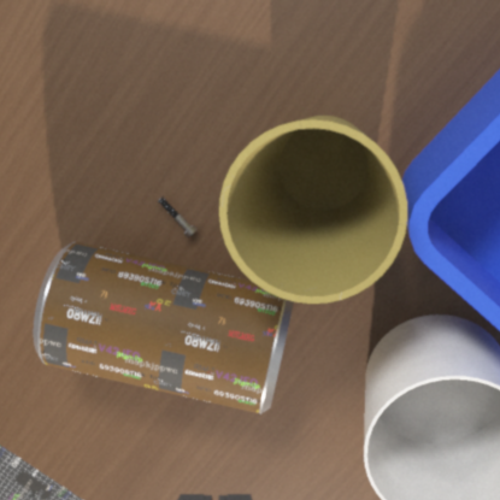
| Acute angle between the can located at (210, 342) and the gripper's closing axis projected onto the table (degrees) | 11 |
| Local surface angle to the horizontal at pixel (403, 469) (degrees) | 89 |
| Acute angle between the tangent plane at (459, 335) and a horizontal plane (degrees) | 89 |
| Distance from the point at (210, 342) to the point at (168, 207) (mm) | 84 |
